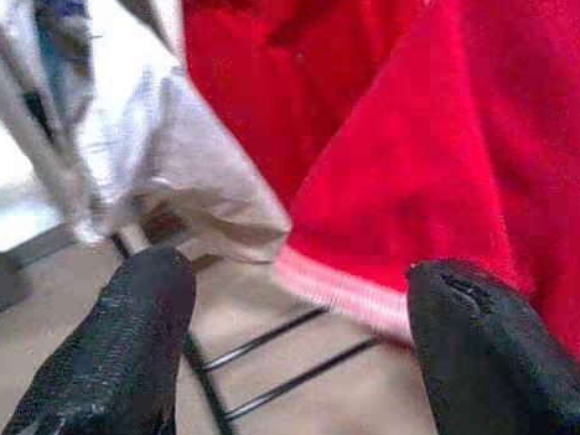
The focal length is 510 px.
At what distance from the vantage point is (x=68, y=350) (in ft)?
0.21

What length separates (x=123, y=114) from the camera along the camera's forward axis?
55.0 centimetres

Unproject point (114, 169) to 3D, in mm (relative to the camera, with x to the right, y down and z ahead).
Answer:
(-200, -55, 568)

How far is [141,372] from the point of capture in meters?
0.06

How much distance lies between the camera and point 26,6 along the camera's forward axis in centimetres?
57.4

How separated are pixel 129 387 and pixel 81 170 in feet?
1.88

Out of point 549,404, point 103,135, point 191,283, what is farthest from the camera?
point 103,135

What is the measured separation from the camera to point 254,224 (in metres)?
0.73

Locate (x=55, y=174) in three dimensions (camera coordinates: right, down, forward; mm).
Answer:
(-339, -63, 712)

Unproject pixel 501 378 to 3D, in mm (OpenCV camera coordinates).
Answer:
(28, 22, 69)

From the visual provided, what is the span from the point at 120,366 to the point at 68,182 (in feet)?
2.18

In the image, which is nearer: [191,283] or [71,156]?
[191,283]

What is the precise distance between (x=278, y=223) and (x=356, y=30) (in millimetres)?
282

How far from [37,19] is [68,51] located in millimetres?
66

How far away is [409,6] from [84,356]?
2.193ft

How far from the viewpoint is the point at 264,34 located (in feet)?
2.37

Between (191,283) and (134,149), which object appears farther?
(134,149)

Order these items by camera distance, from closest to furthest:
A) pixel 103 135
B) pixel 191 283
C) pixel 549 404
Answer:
pixel 549 404 → pixel 191 283 → pixel 103 135

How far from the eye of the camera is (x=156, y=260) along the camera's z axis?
0.09m

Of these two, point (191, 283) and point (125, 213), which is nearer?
point (191, 283)

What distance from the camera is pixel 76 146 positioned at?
1.912 ft

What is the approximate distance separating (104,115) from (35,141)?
0.824ft

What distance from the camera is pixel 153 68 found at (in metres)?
0.55
